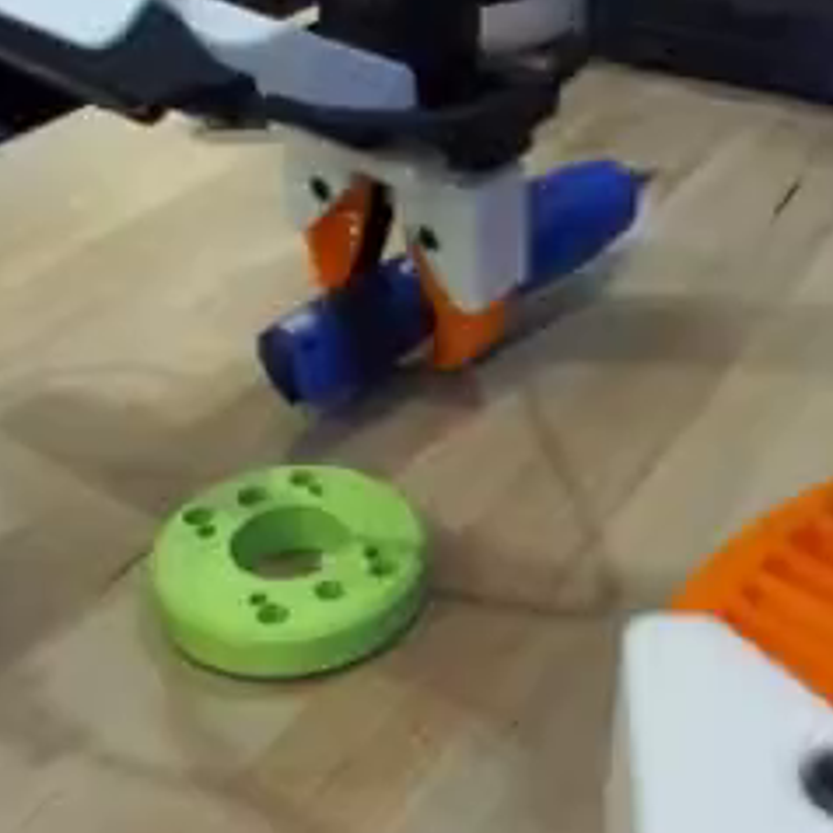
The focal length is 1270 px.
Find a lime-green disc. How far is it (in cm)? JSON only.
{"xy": [288, 554], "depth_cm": 43.4}
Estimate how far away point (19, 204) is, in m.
0.67
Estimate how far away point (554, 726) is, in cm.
38.0
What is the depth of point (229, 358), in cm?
54.7
